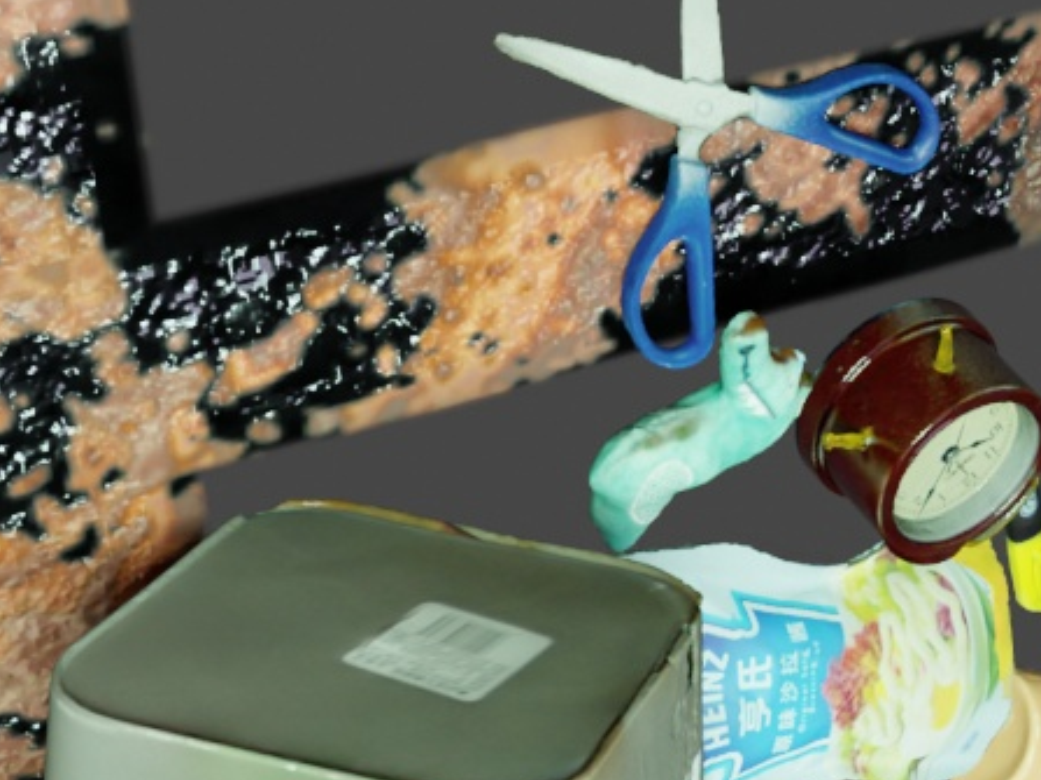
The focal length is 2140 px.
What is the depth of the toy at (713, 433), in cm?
71.8
